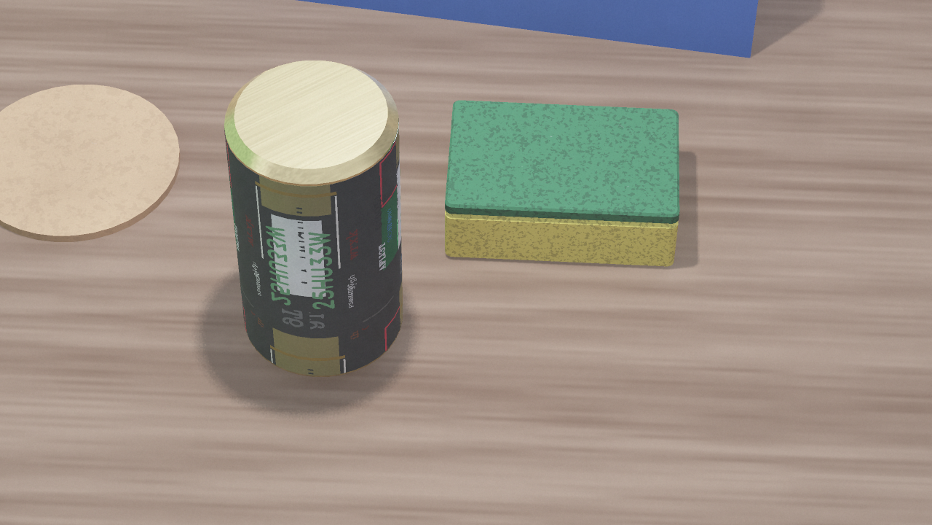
Query: whats closer to the camera the can at (x=317, y=216) or the coaster at (x=83, y=162)
Result: The can.
Query: Estimate the camera's range to pixel (x=290, y=324). Round it.
Result: 90 centimetres.
Query: Depth reading at pixel (x=631, y=35)? Round it.
Result: 106 centimetres.
Query: depth of pixel (x=659, y=206)
Round it.
Result: 94 centimetres.
Query: If you stretched a string from the can at (x=317, y=216) straight to the sponge at (x=563, y=183), how long would it be? Round it.
Result: 14 centimetres.
Query: Which has the lower depth value, pixel (x=435, y=417) or pixel (x=721, y=48)?
Result: Pixel (x=435, y=417).
Query: Please report the distance between the lens and the sponge at (x=563, y=183). Round it.
Result: 95 centimetres.
Query: Distance between the coaster at (x=83, y=162) and pixel (x=659, y=206) please
Round it.
Result: 26 centimetres.
